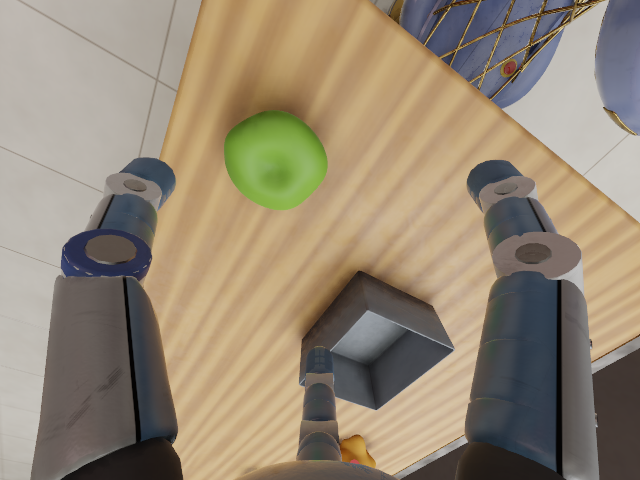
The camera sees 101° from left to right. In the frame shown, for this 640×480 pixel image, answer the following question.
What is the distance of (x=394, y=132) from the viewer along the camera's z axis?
0.356 m

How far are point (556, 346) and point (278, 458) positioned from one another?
108.4 centimetres

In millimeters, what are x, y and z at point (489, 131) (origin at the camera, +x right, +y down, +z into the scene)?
(230, -147, 355)

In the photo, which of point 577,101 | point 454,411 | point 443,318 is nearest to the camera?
point 443,318

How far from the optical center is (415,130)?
0.355 metres

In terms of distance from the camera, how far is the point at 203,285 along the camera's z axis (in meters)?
0.490

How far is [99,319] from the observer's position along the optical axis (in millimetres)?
53

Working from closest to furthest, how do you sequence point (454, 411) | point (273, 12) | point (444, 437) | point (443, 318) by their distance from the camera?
point (273, 12)
point (443, 318)
point (454, 411)
point (444, 437)

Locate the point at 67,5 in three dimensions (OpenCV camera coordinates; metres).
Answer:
(-0.877, -0.815, 0.910)

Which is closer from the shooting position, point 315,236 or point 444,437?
point 315,236

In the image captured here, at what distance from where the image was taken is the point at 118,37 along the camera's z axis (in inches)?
37.62

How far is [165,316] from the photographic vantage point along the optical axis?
0.530 meters

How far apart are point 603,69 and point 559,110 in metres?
1.035

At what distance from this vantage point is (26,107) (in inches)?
42.10

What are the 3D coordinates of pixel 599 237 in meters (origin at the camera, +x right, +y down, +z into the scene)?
(0.470, -0.004, 0.440)

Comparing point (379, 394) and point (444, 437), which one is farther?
point (444, 437)

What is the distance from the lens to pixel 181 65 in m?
0.999

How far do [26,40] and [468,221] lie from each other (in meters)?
1.583

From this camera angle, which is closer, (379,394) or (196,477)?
(379,394)

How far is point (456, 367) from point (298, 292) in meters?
0.432

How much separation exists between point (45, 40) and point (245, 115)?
1234 millimetres

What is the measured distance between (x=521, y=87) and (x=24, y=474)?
17.621 feet

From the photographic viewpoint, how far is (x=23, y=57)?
98.5 cm
